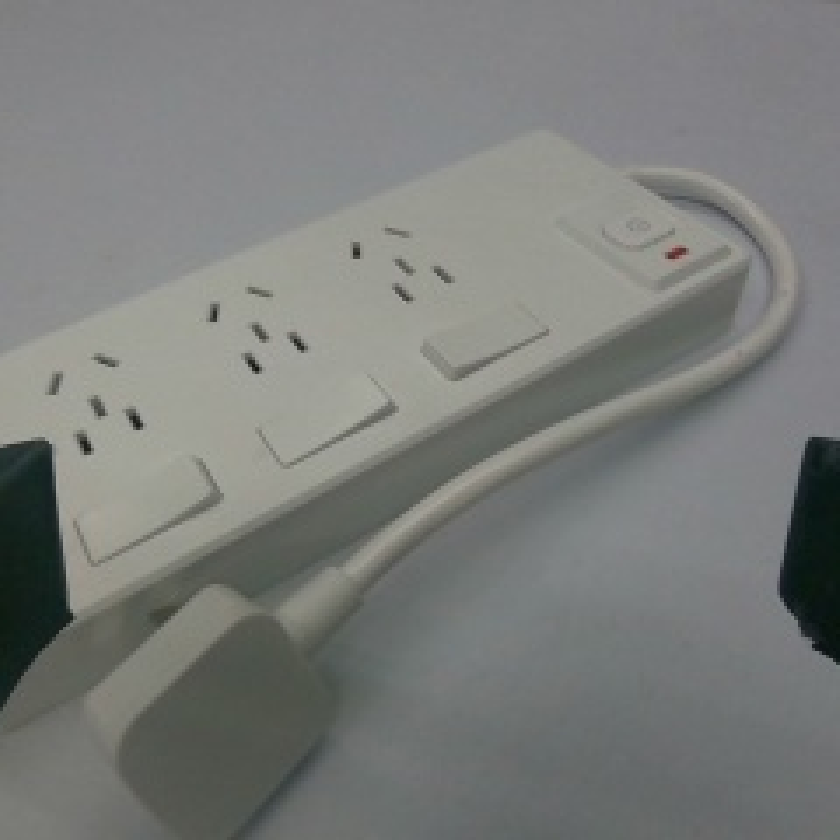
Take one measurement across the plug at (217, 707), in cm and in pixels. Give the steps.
Physical span ≈ 5.3 cm
Endpoints: (133, 791), (346, 579)
Span in pixels = sqrt((346 - 133)^2 + (791 - 579)^2) = 301 px
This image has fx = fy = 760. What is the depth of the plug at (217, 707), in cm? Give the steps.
Distance = focal length * physical span / span in pixels = 760 * 5.3 / 301 = 13.4 cm
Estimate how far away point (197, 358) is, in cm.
19.2
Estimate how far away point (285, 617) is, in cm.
14.6
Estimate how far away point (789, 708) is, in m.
0.147
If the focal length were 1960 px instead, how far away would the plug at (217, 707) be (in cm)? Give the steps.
Distance = focal length * physical span / span in pixels = 1960 * 5.3 / 301 = 34.5 cm
